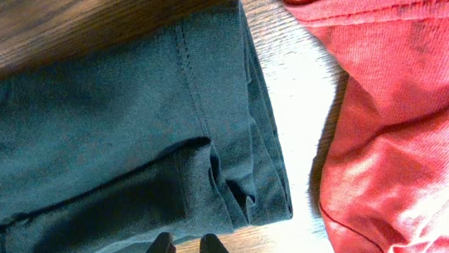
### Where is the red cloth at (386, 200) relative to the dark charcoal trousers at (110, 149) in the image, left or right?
right

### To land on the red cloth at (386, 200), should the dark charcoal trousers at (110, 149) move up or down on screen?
down

